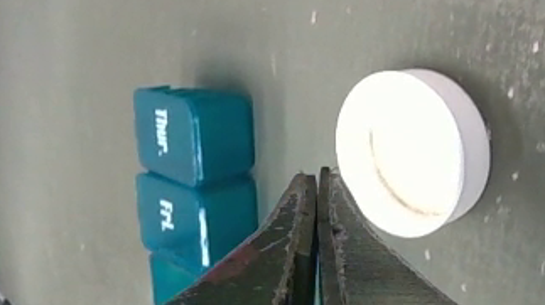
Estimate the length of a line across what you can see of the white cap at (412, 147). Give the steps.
True size ≈ 3.9 cm
Opposite edges: (372, 74), (451, 219)
Size in the image = √((451 − 372)² + (219 − 74)²) = 165 px
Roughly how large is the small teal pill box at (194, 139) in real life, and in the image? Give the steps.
True size ≈ 3.0 cm
Opposite edges: (194, 90), (194, 186)
Size in the image = 186 − 90 = 96 px
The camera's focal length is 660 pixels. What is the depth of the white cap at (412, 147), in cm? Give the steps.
Distance = focal length × true size / size in the image = 660 × 3.9 / 165 = 15.6 cm
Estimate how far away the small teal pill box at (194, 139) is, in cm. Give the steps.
Distance = focal length × true size / size in the image = 660 × 3.0 / 96 = 20.6 cm
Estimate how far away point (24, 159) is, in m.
0.391
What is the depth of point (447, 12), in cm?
15.6
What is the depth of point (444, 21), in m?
0.157
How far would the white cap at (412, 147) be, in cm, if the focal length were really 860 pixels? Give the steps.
Distance = focal length × true size / size in the image = 860 × 3.9 / 165 = 20.3 cm
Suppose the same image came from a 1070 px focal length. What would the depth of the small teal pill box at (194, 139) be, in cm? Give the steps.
Distance = focal length × true size / size in the image = 1070 × 3.0 / 96 = 33.4 cm
